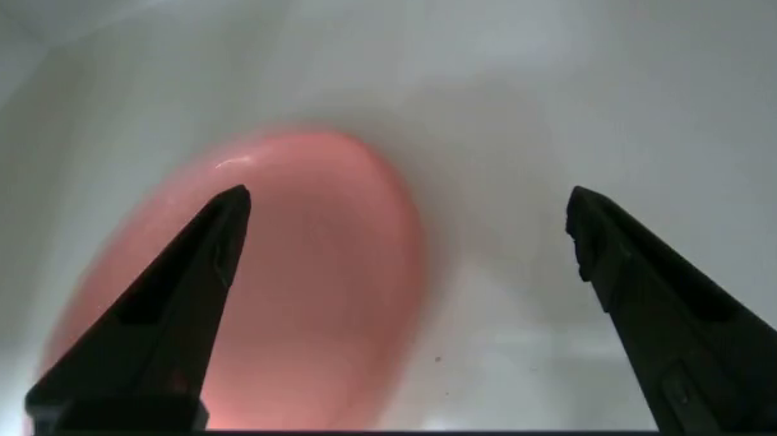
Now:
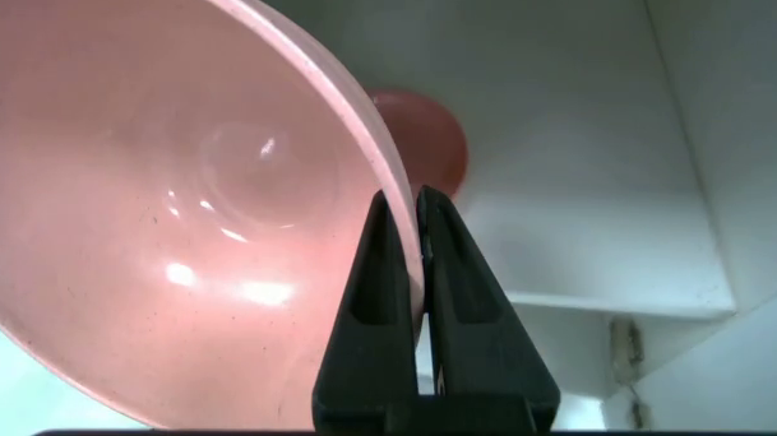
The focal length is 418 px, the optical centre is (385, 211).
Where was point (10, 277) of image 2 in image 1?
out of view
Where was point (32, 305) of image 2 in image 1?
out of view
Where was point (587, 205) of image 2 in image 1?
out of view
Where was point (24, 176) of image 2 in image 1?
out of view
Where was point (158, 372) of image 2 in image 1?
out of view
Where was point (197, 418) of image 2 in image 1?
out of view
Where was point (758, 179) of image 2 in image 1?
out of view
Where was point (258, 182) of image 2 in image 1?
out of view
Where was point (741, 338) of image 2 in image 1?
out of view
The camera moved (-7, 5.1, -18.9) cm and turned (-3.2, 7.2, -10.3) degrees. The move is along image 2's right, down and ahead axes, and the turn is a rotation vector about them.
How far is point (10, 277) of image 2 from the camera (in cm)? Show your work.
Match in image 1: out of view, so can't triangulate
Depth by eye ≈ 13.1 cm
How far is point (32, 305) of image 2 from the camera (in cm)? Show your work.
Match in image 1: out of view, so can't triangulate
Depth by eye ≈ 13.4 cm
